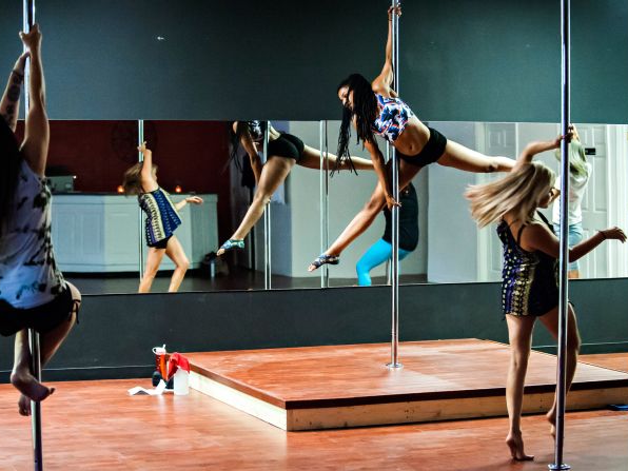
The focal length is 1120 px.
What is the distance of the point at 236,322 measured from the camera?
9236mm

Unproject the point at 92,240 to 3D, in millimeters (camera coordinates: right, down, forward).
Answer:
(-1736, 41, 8730)

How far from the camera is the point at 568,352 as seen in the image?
5940 mm

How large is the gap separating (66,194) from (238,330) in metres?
1.80

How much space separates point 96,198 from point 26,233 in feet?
14.5

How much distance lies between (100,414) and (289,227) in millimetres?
2379

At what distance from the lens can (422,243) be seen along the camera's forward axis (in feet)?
31.2

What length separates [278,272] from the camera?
9199 mm

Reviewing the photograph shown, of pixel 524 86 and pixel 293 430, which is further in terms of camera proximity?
pixel 524 86

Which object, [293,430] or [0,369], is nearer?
[293,430]

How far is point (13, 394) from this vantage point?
8.27m

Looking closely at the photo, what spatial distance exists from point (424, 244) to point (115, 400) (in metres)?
3.00

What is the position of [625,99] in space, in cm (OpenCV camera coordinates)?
(283, -124, 1027)

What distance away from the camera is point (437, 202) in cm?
953

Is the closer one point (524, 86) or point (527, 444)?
point (527, 444)

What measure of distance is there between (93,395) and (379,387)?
2288 mm

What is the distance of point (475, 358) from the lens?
27.7ft

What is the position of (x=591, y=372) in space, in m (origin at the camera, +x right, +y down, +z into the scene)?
(1.95, 0.96, 7.92)

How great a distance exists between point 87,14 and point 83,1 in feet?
0.35

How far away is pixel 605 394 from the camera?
7.66 m

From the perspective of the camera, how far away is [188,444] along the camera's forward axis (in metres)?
6.61
